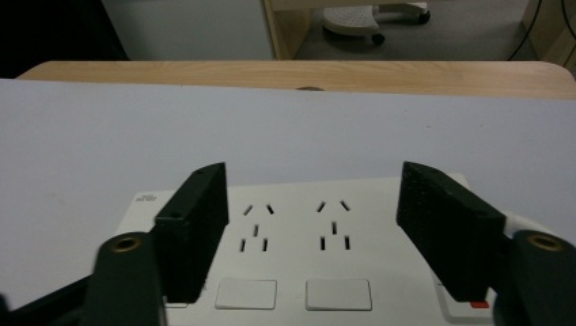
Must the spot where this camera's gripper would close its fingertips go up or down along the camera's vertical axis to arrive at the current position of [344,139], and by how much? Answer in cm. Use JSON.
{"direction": "up", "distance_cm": 2.6}

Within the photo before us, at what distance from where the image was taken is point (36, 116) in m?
0.367

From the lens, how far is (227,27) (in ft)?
4.471

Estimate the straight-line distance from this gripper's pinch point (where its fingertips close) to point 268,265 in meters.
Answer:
0.064

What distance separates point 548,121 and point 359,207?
171mm

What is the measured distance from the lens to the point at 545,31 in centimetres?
125.3

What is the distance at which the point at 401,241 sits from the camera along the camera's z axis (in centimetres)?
14.9

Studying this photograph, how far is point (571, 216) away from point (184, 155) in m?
0.274

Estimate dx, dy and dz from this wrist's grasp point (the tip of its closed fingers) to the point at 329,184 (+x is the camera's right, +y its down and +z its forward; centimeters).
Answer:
(1.7, 0.7, 7.0)

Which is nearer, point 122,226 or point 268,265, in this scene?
point 268,265

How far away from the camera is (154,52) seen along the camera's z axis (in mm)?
1514

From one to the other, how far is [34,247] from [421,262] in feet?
0.870

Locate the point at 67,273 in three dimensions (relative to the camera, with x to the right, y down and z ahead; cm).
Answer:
(-14.9, 7.5, 19.8)

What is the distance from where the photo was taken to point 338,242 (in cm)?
15.4

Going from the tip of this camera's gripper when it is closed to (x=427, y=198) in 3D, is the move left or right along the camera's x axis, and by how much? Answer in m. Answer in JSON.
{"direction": "right", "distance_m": 0.032}

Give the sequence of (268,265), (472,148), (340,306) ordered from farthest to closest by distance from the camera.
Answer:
(472,148)
(268,265)
(340,306)

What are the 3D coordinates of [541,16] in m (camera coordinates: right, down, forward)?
(1.112, -0.639, 1.287)

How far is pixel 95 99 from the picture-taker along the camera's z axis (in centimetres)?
36.9

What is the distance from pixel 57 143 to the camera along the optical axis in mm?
314

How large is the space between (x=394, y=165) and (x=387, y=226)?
0.234ft

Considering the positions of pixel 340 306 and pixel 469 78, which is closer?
pixel 340 306

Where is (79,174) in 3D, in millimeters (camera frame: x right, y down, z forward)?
(-192, 11, 271)

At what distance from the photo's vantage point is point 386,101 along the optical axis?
0.876 feet

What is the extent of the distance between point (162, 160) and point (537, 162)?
0.287 meters

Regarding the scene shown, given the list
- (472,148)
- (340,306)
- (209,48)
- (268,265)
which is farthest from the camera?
(209,48)

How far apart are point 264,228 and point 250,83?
0.812 ft

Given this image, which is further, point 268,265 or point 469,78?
point 469,78
